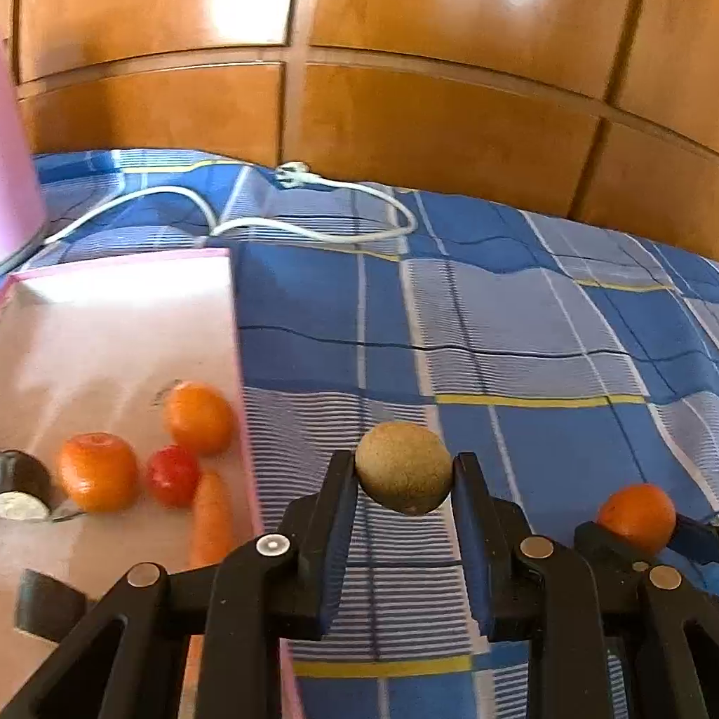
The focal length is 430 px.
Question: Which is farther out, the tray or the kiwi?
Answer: the tray

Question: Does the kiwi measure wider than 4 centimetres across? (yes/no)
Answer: no

